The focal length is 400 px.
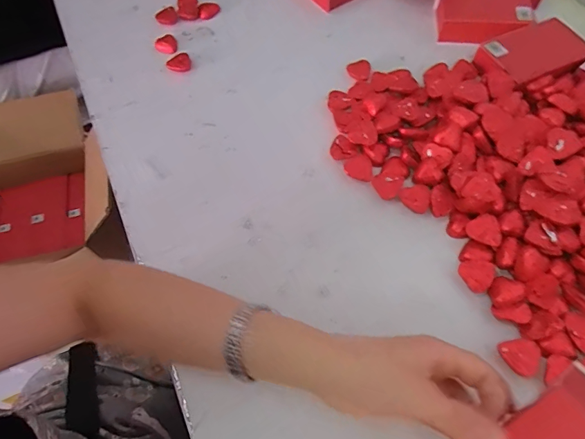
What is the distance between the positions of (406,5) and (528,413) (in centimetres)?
54.9

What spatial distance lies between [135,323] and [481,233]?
33.1 cm

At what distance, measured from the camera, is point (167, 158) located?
47.7 cm

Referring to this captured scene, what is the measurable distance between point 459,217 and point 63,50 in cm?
88.1

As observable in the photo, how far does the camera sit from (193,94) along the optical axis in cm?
52.5

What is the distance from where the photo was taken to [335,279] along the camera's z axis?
1.322ft

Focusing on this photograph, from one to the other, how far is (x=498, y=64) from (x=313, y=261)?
0.33 metres

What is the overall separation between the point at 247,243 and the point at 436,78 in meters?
0.32

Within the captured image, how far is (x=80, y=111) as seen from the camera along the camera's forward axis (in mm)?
788

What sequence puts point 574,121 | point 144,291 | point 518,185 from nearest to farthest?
point 144,291 → point 518,185 → point 574,121

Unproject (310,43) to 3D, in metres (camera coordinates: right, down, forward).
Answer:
(0.025, -0.246, 0.563)

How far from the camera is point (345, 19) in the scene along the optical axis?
0.58 meters

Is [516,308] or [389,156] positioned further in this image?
[389,156]

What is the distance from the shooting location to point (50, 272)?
11.90 inches

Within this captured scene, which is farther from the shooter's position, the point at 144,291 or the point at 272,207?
the point at 272,207

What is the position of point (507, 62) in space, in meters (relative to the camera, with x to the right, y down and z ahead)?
(0.254, -0.186, 0.482)

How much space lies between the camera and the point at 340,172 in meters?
0.45

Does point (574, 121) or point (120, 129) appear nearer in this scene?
point (574, 121)

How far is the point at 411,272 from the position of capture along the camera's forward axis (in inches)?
15.58

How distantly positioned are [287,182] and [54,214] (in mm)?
645

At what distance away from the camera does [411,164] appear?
44.4cm

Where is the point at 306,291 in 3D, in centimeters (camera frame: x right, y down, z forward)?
(1.4, 7.3, 40.0)

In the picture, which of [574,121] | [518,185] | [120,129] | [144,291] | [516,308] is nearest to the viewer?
[144,291]
